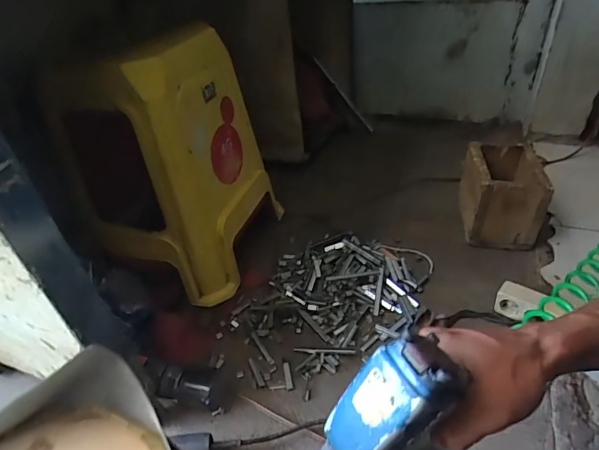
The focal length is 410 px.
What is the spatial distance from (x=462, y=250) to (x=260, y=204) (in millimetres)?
487

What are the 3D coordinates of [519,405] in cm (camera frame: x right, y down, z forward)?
(14.9, 12.3, 28.1)

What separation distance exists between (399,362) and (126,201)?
0.647 meters

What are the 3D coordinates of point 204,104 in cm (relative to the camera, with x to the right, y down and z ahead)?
(-16.8, -21.1, 72.9)

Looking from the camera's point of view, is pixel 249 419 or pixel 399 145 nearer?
pixel 249 419

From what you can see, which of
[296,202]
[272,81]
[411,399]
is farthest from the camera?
[296,202]

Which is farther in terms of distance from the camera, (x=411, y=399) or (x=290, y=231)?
(x=290, y=231)

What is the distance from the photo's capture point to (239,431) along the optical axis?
65.4cm

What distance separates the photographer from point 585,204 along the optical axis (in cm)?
106.1

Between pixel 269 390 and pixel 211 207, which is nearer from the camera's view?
pixel 269 390

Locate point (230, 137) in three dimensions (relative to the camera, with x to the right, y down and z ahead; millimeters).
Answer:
(-135, -171, 811)

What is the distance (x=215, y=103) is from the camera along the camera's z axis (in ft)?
2.489

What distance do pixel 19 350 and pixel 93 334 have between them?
0.726 ft

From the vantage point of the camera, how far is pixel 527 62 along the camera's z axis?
1371mm

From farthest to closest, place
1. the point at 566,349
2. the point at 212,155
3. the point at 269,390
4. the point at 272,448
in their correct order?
the point at 212,155 → the point at 269,390 → the point at 272,448 → the point at 566,349

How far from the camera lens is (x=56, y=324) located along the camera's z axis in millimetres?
500

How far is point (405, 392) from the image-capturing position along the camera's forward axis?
242 millimetres

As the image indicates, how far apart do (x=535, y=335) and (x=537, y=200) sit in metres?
0.657

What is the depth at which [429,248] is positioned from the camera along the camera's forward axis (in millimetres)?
991

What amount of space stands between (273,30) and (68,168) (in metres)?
0.480

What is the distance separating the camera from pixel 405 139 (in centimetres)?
141.1

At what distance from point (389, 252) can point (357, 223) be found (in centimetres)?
19.9

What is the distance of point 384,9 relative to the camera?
1.470 m
